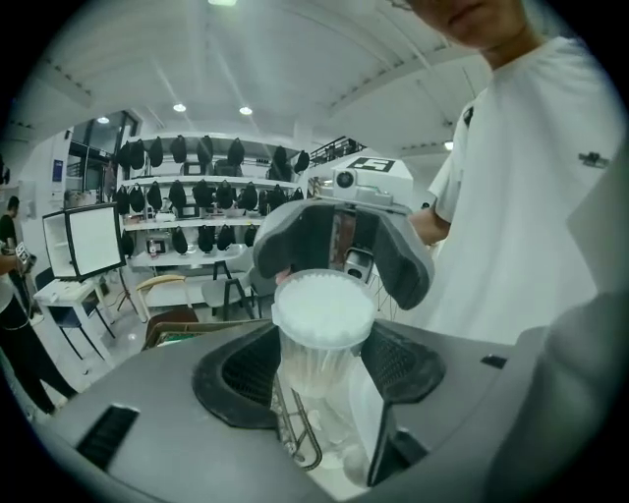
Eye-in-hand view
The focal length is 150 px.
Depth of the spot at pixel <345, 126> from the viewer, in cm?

I'd say 213.8cm.

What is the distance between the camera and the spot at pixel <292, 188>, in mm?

1575mm.

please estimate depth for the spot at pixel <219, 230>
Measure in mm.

The spot at pixel <219, 230> sits about 1292mm away.

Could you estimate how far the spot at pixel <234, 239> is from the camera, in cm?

136.6cm or so.

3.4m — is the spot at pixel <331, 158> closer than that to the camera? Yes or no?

no

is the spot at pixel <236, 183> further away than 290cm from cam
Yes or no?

no

